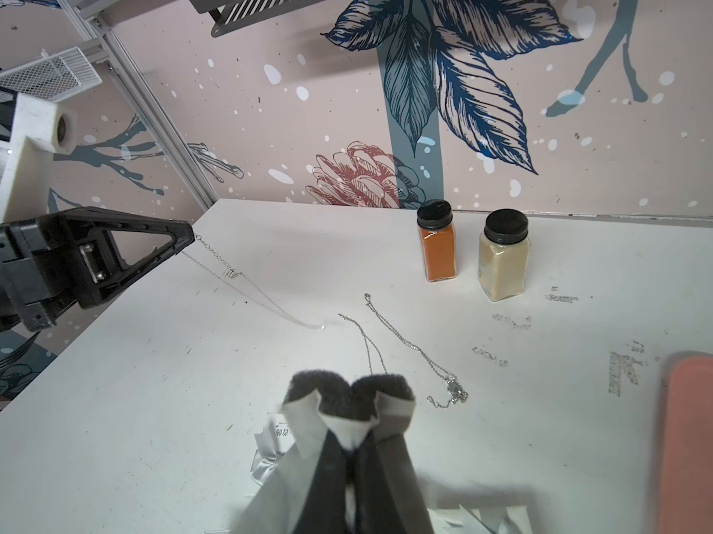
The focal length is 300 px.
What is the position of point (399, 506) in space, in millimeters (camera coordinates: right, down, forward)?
(9, 47, 63)

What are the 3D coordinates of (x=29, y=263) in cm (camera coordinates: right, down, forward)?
(-20.1, -0.2, 17.9)

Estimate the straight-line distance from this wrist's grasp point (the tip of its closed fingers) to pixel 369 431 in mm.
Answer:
18

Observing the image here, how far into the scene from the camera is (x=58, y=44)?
20.85 inches

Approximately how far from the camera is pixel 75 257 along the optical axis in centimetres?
20.6

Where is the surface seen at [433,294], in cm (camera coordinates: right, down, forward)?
(10.8, 3.5, 42.4)

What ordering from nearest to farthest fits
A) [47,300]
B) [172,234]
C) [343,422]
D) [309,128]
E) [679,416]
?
[343,422] → [47,300] → [172,234] → [679,416] → [309,128]

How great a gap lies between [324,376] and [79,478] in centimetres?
49.6

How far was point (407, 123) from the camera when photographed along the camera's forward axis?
497mm

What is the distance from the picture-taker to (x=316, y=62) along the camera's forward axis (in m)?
0.487

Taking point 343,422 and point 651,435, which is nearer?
point 343,422

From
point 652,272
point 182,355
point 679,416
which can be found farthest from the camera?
point 182,355

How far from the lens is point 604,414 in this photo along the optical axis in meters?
0.289

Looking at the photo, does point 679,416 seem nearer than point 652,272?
Yes

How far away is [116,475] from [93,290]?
0.954 feet

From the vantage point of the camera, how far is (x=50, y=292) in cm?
18.7

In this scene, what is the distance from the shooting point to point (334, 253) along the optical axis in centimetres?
53.6

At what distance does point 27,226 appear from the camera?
6.93 inches

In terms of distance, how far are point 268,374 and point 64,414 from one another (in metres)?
0.337

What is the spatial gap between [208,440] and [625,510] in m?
0.414

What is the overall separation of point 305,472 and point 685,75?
0.522 meters

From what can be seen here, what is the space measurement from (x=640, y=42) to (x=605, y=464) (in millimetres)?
409

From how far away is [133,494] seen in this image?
1.136 feet

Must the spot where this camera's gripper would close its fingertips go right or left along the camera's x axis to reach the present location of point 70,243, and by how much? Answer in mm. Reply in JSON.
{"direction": "left", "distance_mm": 197}

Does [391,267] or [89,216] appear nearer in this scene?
[89,216]

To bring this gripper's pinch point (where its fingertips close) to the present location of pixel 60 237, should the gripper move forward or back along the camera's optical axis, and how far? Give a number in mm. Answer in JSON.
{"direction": "forward", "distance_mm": 100}

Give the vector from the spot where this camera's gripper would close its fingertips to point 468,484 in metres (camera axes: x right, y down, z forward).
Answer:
(0.104, 0.136, 0.183)
